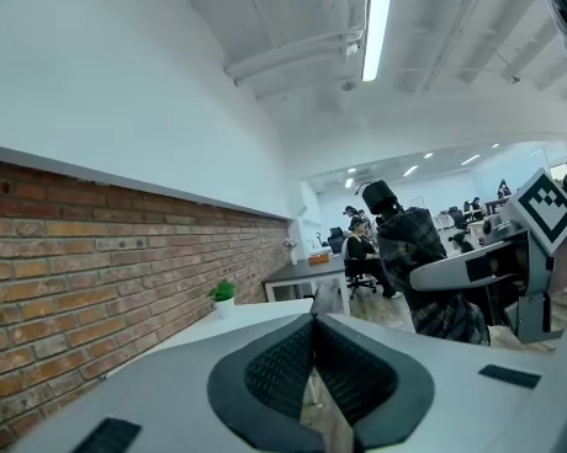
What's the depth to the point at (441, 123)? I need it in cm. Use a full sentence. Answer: The camera is separated from the point at (441, 123) by 264.2 centimetres.
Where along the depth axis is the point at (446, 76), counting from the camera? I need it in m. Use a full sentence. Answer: The distance from the camera to the point at (446, 76) is 2.159 metres.
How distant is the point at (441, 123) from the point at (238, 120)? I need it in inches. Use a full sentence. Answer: The distance from the point at (238, 120) to the point at (441, 123) is 151.7 inches.
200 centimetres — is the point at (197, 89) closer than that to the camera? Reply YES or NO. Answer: YES
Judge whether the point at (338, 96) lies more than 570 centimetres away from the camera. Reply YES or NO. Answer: NO
